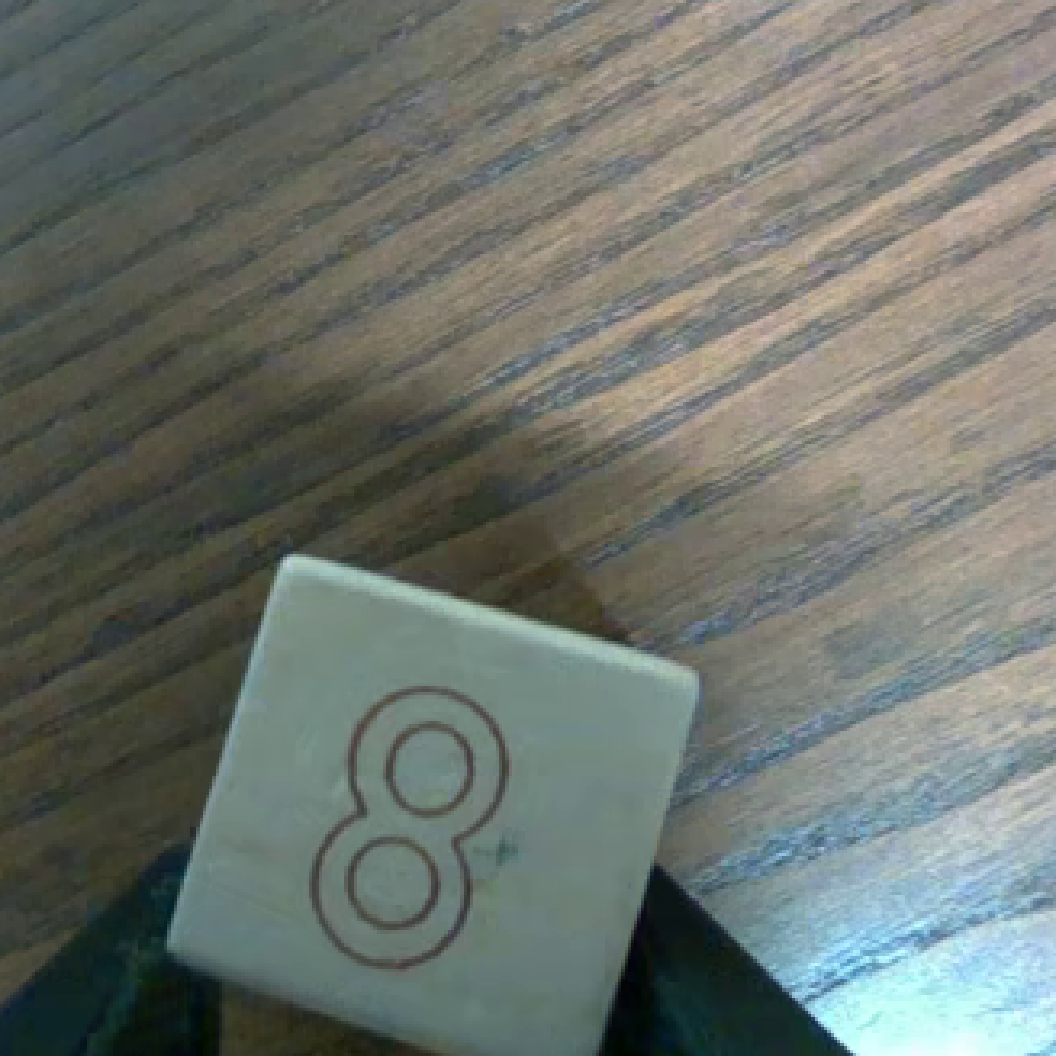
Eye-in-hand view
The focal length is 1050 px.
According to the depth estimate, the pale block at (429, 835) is 6.8cm from the camera.
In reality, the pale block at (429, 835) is 2.9cm wide.
